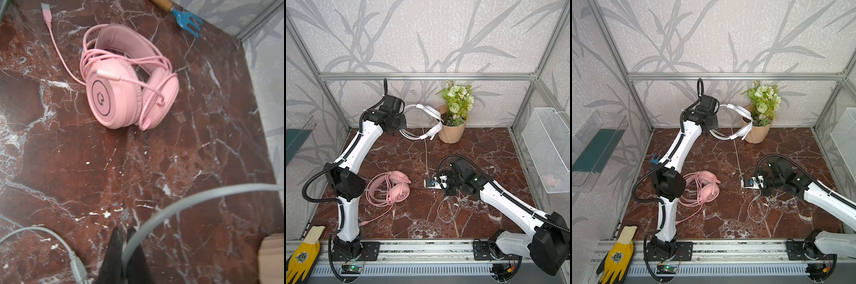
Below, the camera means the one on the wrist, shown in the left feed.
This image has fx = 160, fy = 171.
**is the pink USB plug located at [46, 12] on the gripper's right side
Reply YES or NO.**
NO

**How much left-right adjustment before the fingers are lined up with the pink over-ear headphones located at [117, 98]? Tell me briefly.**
That's 0.4 centimetres left.

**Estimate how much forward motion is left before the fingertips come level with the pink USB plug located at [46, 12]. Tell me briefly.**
Estimated 32.5 centimetres.

